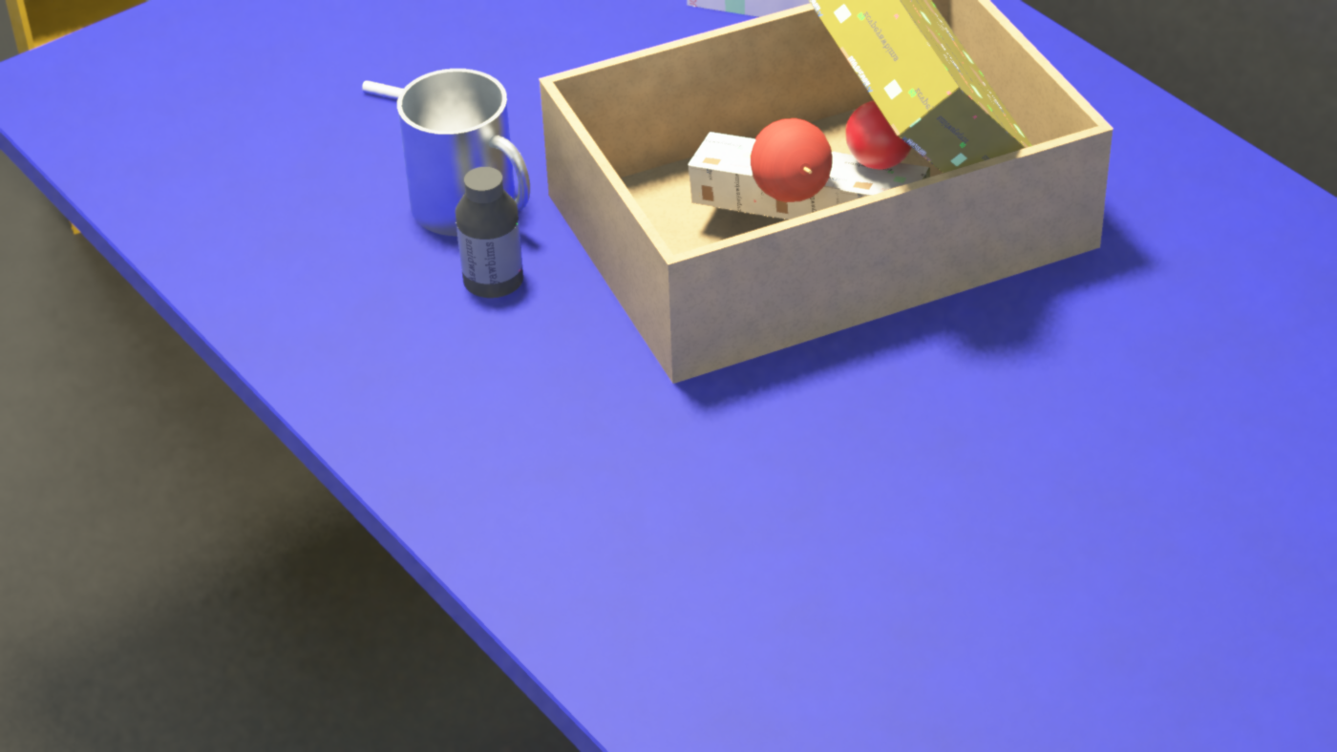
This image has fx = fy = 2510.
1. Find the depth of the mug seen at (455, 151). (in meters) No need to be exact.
2.0m
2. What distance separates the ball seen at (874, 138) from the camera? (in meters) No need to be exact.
2.0m
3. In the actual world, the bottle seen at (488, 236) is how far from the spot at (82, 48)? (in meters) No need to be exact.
0.5m
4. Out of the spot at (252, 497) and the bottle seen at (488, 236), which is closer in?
The bottle seen at (488, 236)
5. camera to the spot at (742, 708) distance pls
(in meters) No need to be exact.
1.7m
